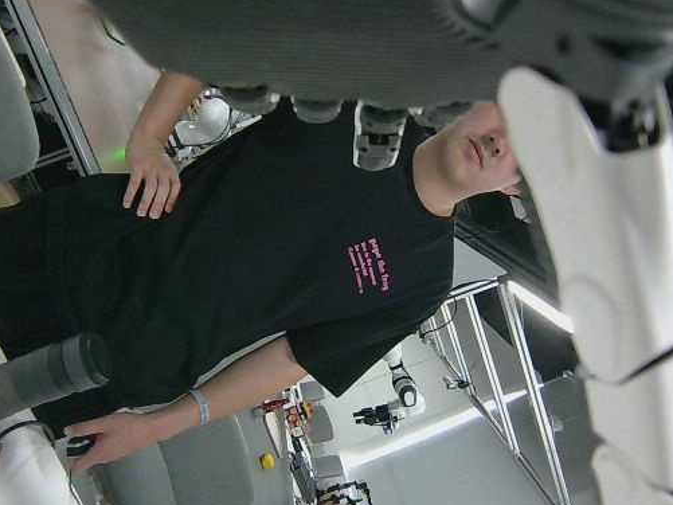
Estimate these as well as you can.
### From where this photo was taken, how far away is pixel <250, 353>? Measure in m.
1.102 meters, roughly.

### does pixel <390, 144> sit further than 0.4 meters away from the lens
no

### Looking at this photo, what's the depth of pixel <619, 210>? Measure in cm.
It's 8.9 centimeters away.

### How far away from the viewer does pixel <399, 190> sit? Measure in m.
Around 1.042 meters.

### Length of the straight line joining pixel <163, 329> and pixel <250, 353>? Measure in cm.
About 17.3 centimeters.

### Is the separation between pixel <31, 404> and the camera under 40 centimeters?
no

